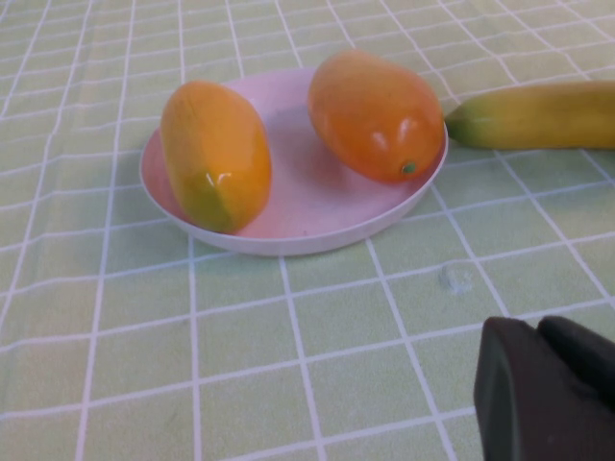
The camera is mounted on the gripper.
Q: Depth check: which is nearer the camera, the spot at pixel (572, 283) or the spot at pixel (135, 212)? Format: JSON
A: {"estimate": "spot at pixel (572, 283)"}
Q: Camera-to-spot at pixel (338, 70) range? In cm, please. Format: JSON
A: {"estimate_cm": 36.1}
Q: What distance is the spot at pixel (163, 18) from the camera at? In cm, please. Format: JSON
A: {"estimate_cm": 61.2}
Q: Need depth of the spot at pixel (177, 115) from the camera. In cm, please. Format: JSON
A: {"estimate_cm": 32.1}
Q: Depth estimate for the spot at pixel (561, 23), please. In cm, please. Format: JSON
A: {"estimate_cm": 51.0}
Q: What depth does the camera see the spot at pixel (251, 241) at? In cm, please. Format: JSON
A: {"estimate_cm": 30.7}
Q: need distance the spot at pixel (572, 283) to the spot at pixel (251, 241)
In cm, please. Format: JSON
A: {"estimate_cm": 16.4}
